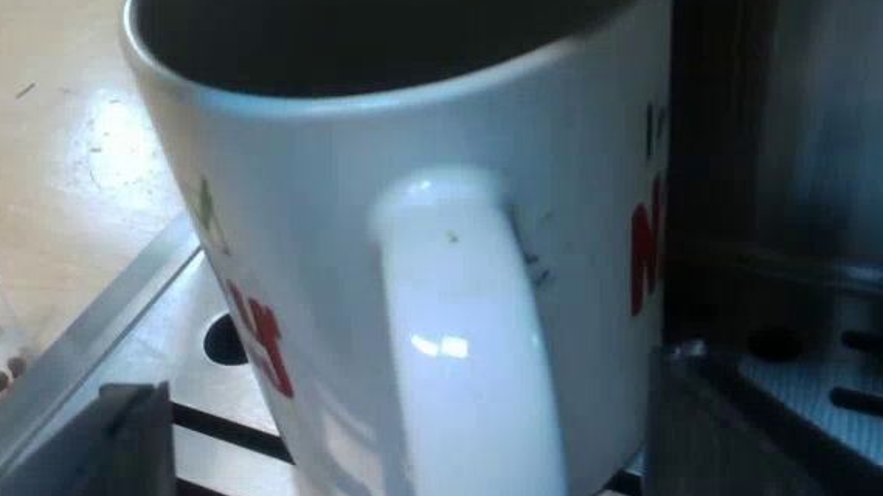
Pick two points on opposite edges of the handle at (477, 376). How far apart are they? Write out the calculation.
Real size ≈ 1.5 cm
Endpoints: (398, 388), (547, 366)
Size in pixels = √((547 - 398)² + (388 - 366)²) = 151 px
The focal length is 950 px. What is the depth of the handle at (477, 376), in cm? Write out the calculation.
Distance = focal length · real size / size in pixels = 950 · 1.5 / 151 = 9.4 cm
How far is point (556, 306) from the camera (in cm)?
13.6
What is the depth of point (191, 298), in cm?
23.2
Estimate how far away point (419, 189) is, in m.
0.115
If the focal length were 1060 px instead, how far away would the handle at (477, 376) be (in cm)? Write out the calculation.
Distance = focal length · real size / size in pixels = 1060 · 1.5 / 151 = 10.5 cm
